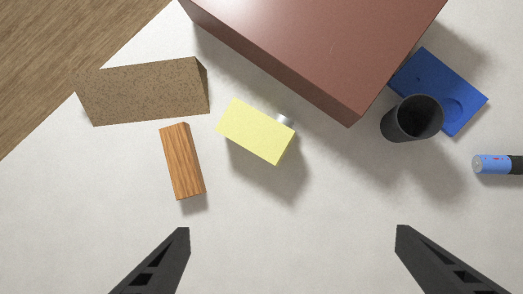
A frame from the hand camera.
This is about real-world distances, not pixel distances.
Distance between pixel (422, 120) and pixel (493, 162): 8.6 centimeters
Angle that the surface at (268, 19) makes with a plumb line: 90°
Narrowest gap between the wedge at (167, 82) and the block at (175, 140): 1.0 centimeters
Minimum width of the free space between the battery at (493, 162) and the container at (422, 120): 6.7 centimeters
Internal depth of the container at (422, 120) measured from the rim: 6.3 centimeters
